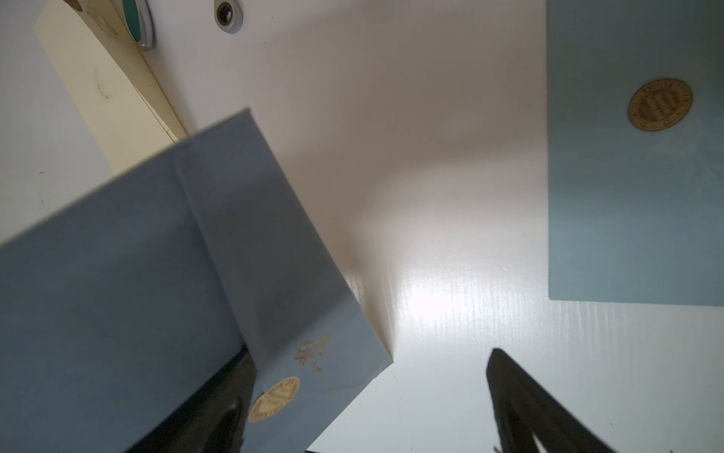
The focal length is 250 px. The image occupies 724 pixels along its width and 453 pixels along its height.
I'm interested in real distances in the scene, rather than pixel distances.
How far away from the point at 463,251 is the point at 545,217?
0.06 metres

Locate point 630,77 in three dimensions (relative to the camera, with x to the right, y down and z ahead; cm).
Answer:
(15.6, -8.0, 15.0)

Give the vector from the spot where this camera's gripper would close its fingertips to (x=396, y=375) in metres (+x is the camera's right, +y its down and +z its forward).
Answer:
(0.025, 0.074, 0.127)

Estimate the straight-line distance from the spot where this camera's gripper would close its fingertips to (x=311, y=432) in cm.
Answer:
11.2

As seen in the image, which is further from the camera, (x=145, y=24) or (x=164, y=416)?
(x=145, y=24)

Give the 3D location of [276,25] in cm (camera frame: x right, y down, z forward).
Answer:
(-7.5, -15.1, 20.8)

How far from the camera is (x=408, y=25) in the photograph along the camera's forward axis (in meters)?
0.18

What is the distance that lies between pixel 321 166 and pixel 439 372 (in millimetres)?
189

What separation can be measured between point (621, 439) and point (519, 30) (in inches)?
10.73

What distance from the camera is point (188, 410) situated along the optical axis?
0.224 feet

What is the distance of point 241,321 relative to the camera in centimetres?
8.8

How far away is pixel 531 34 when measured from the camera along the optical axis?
0.16m

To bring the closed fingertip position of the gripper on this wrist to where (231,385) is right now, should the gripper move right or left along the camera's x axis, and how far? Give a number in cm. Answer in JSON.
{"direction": "left", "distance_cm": 4.6}

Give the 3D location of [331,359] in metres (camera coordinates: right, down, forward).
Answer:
(-0.020, 0.070, 0.138)

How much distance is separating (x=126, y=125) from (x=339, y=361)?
321mm

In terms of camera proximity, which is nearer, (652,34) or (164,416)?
(164,416)

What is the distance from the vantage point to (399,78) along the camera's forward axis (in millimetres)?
187

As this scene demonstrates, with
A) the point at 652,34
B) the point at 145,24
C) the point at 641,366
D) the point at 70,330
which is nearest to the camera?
the point at 70,330

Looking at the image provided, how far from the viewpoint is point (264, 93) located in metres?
0.22

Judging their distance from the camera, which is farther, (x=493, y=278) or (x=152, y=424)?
(x=493, y=278)

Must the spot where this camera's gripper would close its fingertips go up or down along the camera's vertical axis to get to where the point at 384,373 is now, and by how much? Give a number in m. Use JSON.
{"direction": "down", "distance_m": 0.074}

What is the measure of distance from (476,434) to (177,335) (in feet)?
0.78

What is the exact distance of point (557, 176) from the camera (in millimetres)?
167

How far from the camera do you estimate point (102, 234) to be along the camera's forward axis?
0.07 m

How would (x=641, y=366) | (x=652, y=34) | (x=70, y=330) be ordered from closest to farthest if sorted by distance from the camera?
(x=70, y=330) → (x=652, y=34) → (x=641, y=366)

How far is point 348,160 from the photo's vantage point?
0.21m

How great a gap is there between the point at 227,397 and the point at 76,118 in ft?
1.30
